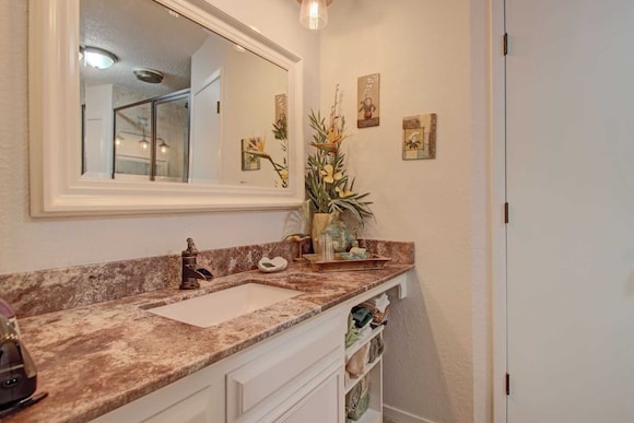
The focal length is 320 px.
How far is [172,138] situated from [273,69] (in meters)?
0.72

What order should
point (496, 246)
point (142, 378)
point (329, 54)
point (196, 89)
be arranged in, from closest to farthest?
point (142, 378), point (196, 89), point (496, 246), point (329, 54)

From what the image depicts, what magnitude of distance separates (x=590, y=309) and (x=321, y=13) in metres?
1.82

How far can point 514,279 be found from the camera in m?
1.53

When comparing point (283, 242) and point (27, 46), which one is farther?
point (283, 242)

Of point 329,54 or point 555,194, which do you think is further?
point 329,54

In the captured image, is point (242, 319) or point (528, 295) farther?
point (528, 295)

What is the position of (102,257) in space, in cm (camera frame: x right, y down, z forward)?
(-67, 14, 102)

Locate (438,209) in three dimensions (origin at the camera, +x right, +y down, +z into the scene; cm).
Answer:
(64, -1, 166)

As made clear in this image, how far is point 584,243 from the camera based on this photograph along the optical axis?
1.43 m

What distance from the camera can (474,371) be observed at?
1571 millimetres

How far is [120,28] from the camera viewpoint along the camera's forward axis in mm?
1072

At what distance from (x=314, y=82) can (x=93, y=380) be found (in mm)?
1827

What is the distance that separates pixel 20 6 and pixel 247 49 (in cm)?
83

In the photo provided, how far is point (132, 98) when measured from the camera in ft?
3.65

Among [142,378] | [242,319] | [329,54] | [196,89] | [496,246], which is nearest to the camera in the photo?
[142,378]

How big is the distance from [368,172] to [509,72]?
84 cm

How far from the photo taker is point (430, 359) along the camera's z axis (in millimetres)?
1681

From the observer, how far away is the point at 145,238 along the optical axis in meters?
1.13

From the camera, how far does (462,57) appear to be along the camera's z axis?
5.24 feet

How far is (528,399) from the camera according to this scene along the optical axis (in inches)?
59.4

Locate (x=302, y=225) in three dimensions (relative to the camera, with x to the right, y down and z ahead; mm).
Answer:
(-84, 83, 1882)

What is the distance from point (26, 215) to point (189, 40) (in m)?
0.84
